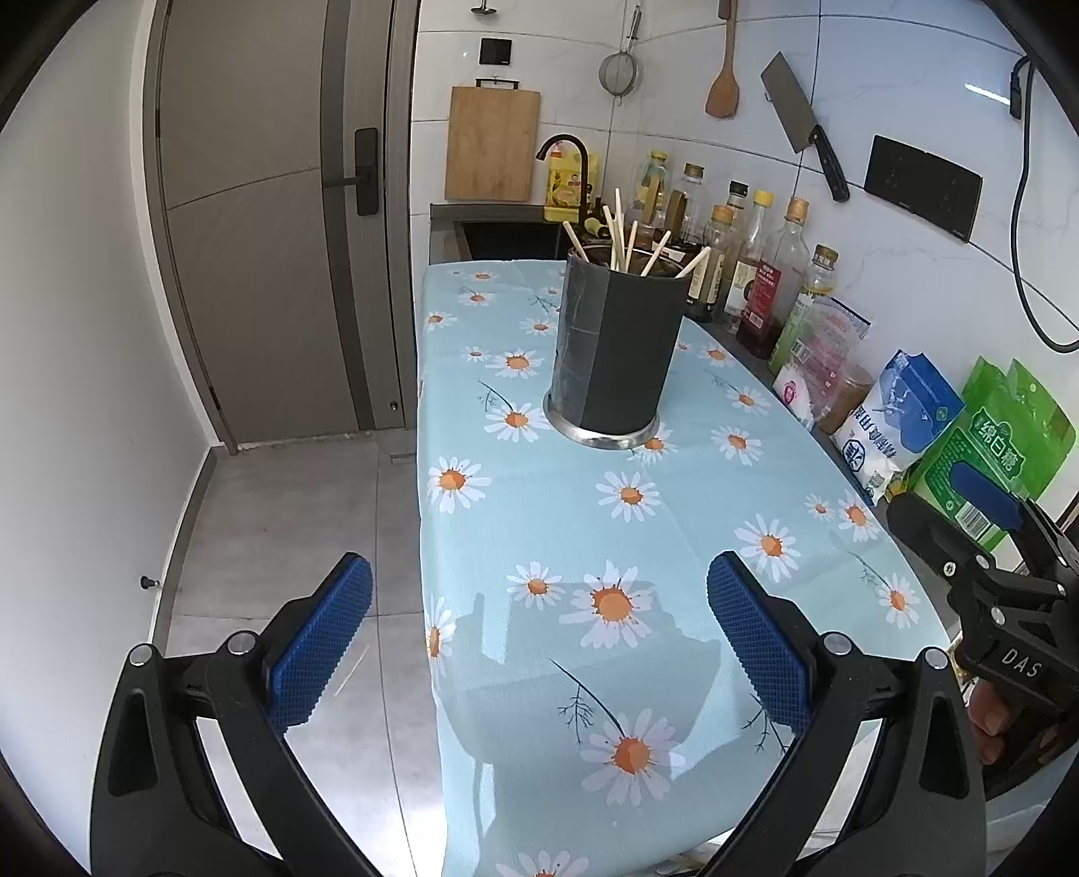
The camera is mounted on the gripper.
The dark cylindrical utensil holder is approximately 10.2 cm in width.
From the camera's viewpoint, the closer of the daisy-print tablecloth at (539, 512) and the cleaver is the daisy-print tablecloth.
Along the camera's viewing axis, the door is 99.3 cm out.
